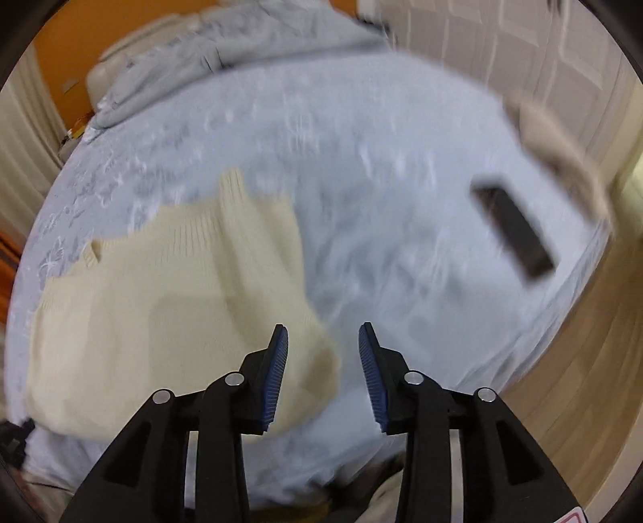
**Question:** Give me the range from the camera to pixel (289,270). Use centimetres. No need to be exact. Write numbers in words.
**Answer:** Twenty-three centimetres

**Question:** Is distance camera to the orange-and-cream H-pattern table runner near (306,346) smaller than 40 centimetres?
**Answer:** Orange-and-cream H-pattern table runner not found

